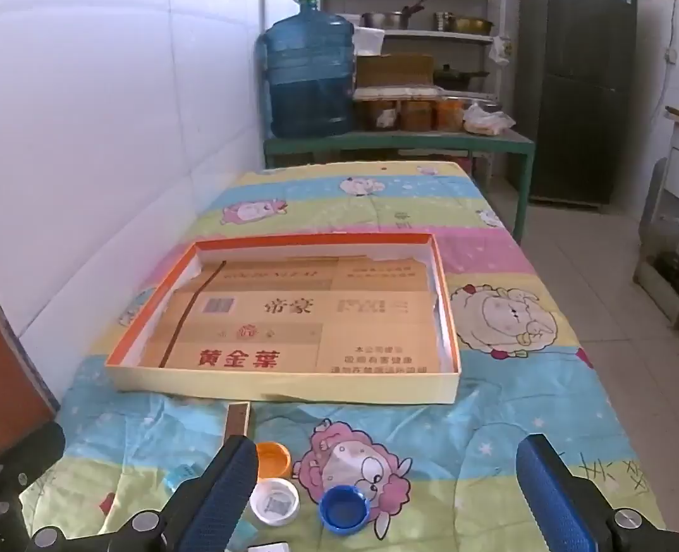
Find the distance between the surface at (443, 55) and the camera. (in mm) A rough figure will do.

Maybe 2018 mm.

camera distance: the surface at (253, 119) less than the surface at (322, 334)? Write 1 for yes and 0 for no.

0

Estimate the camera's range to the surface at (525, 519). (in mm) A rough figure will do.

It's 185 mm away.

